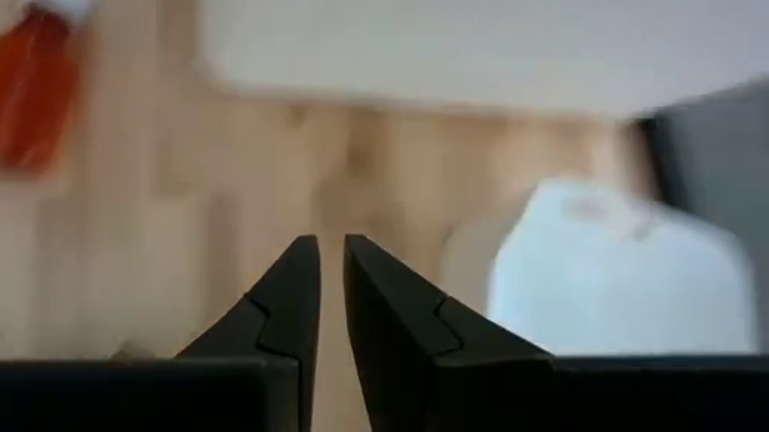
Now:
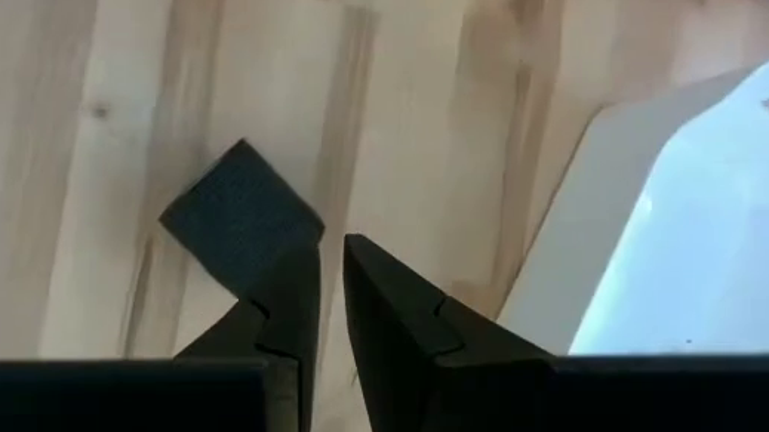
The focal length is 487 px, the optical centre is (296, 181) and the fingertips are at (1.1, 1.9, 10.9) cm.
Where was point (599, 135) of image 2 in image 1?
[455, 256]
